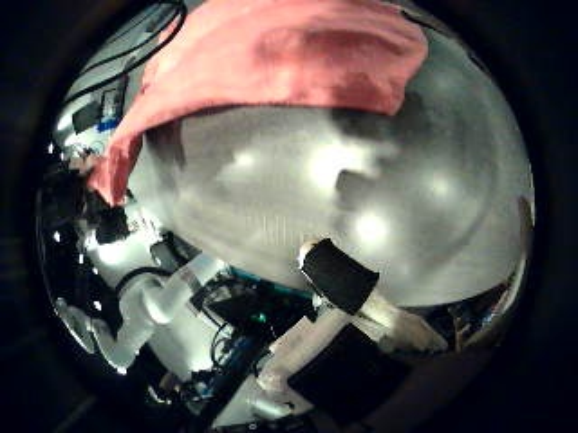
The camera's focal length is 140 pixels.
- the spot at (226, 221) z-depth: 8.7 inches
- the spot at (215, 260) depth value: 17.7 inches
- depth order the spot at (176, 242) vs the spot at (271, 231) - farther: the spot at (176, 242)
- camera-to-spot at (203, 219) distance: 10.0 inches
- depth reading for the spot at (307, 222): 6.2 inches
